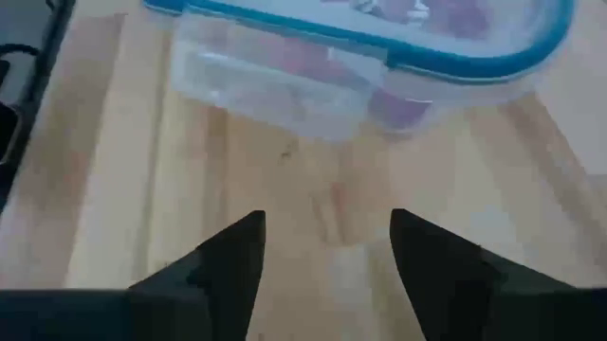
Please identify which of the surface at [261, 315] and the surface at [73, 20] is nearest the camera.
surface at [261, 315]
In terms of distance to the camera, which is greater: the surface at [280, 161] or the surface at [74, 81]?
surface at [74, 81]
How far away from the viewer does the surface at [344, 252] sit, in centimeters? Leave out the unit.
14.6
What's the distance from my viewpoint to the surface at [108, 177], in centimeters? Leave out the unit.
18.1
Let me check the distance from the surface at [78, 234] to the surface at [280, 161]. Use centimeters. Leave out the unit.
11.7
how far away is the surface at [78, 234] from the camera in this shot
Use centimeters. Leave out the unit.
16.6
